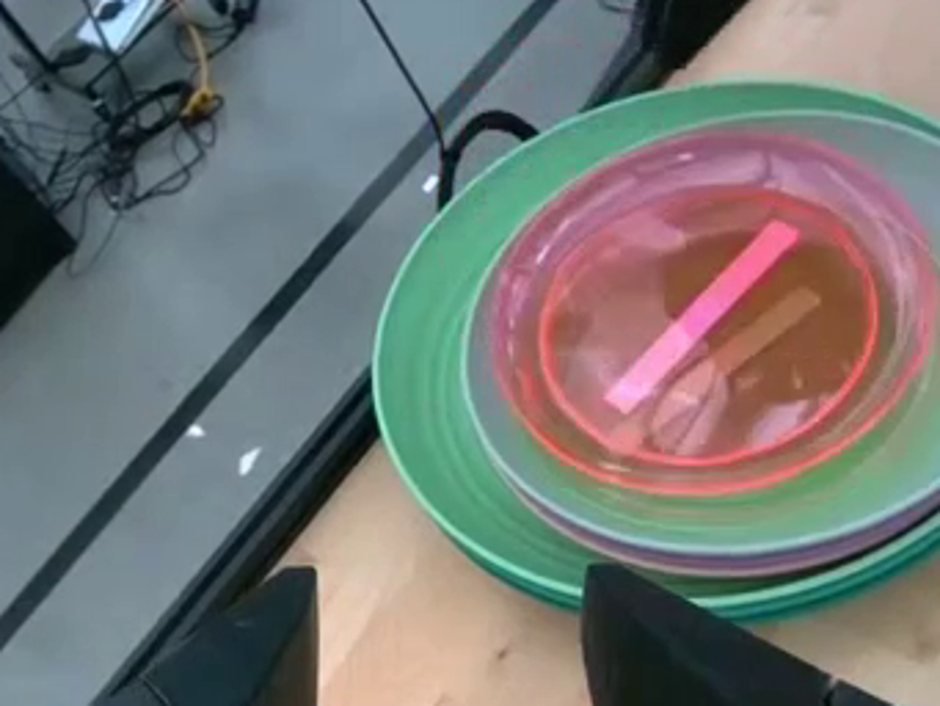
Question: Is the small translucent hot pink plate at <715, 332> leftward or rightward of the gripper?
Answer: For the small translucent hot pink plate at <715, 332>, it's right.

Question: Along the direction of approach, how far does the small translucent hot pink plate at <715, 332> lie ahead of the tips (metres)? Round it.
Answer: About 0.24 m, forward only.

